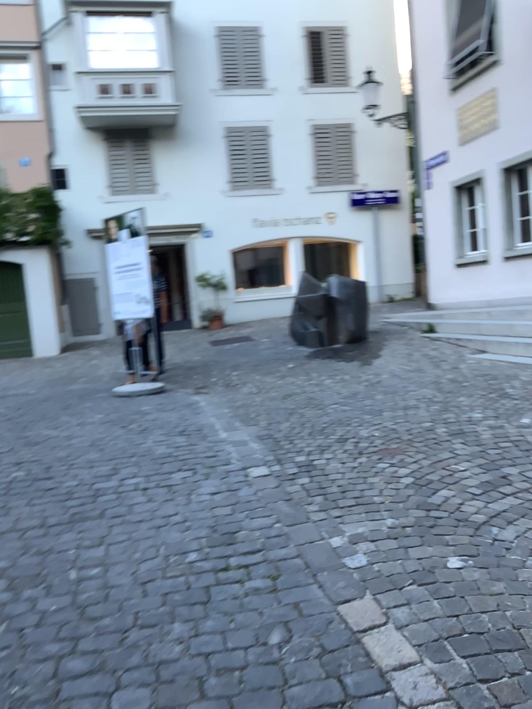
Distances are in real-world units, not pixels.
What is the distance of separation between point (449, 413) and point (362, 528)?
2.10 metres

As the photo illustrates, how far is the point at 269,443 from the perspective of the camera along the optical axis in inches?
181

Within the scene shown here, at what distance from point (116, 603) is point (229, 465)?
69.2 inches

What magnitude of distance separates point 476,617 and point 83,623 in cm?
149

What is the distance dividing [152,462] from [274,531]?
1.61 metres

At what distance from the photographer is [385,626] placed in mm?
2127

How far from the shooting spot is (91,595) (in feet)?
8.38

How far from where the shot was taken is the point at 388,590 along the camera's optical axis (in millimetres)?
2354

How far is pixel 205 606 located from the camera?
2387 mm

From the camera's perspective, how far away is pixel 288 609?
2.31 metres

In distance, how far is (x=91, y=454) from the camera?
4672 millimetres

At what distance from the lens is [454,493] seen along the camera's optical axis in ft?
10.5

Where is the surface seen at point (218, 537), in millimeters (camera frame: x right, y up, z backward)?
(-233, -968, -3023)

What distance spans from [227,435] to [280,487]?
1392 millimetres

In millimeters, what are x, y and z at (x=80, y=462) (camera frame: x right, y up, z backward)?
(-1390, -873, -4484)

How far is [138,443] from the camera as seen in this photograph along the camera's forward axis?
4906mm

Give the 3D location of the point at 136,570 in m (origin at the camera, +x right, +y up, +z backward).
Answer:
(-0.60, -1.03, -2.75)
